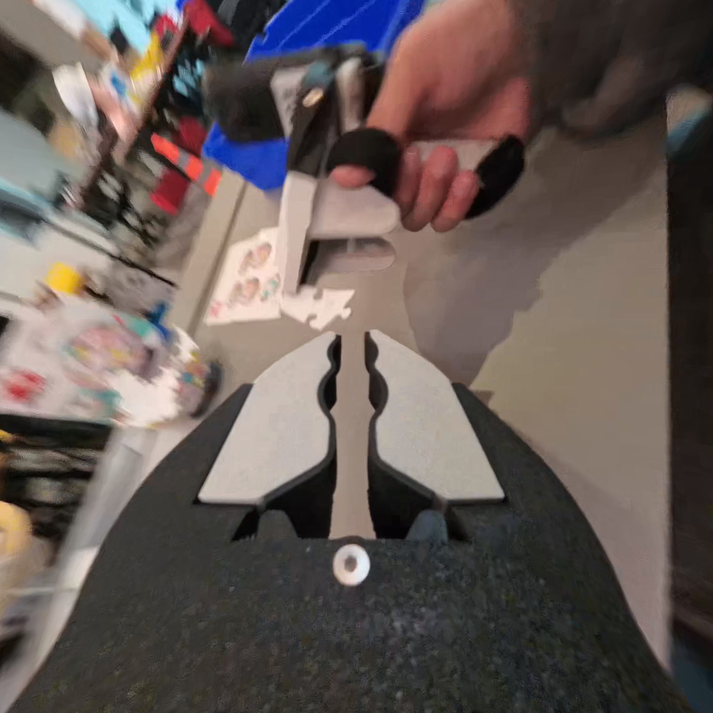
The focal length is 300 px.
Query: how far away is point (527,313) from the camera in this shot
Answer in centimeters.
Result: 19.2 cm
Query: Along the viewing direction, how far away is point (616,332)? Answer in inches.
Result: 6.3 in
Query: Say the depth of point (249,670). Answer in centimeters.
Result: 3.9 cm
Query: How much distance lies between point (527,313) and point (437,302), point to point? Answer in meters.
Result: 0.066 m
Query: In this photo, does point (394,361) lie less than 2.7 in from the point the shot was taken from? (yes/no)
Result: No
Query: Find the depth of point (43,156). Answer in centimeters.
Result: 454.8 cm
